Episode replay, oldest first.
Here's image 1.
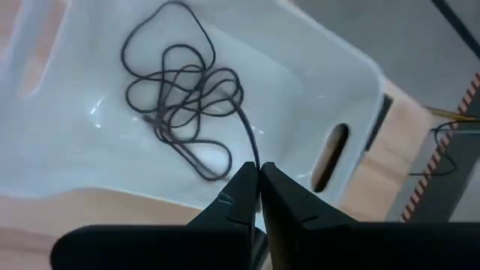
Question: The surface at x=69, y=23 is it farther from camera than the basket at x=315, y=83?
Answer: no

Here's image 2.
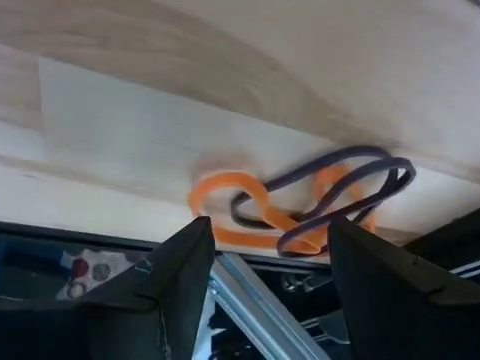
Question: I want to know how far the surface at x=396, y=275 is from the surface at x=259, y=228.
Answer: 3.3 inches

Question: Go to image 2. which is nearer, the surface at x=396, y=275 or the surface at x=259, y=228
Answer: the surface at x=396, y=275

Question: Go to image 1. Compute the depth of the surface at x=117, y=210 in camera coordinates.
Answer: 7.9 inches

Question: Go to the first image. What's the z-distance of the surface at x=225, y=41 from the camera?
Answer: 7.9 inches

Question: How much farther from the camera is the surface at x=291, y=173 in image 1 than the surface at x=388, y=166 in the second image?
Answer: 4.1 inches

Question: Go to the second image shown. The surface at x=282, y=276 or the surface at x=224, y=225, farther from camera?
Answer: the surface at x=282, y=276

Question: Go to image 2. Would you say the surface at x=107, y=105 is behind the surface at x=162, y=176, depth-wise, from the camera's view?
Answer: no

